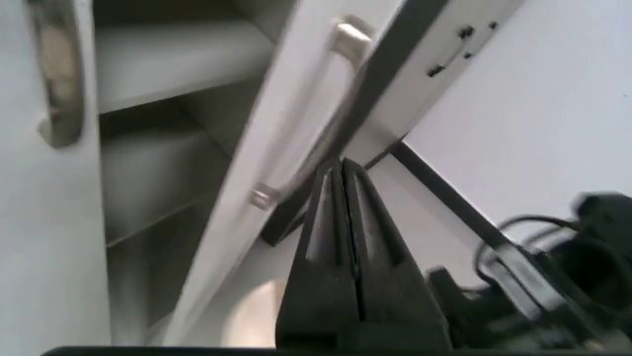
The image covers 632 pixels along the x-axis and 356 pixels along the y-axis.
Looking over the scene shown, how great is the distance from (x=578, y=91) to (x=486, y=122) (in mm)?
302

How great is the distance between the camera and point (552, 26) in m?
1.058

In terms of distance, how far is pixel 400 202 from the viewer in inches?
55.18

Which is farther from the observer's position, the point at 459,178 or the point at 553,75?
the point at 459,178

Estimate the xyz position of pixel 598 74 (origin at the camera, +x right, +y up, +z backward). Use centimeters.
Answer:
(95.5, 36.1, -105.3)

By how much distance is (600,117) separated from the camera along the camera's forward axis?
109.4 centimetres

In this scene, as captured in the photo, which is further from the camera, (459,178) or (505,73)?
(459,178)

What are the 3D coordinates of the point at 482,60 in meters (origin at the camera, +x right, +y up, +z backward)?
(0.642, 0.463, -1.205)

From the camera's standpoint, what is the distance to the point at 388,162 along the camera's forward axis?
5.057ft

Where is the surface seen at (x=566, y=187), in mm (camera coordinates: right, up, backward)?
(992, -19, -1237)

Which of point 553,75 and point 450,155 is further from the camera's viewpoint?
point 450,155

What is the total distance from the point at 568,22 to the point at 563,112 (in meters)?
0.300

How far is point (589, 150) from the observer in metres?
1.153

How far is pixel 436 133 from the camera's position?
1.413 meters

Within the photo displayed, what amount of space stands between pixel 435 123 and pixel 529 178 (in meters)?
0.436

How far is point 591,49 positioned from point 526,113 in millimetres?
261

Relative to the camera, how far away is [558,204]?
127.0cm

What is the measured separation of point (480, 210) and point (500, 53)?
0.655m

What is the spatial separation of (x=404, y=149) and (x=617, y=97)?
0.757 meters

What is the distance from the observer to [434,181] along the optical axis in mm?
1513

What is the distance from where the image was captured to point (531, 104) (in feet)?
3.881
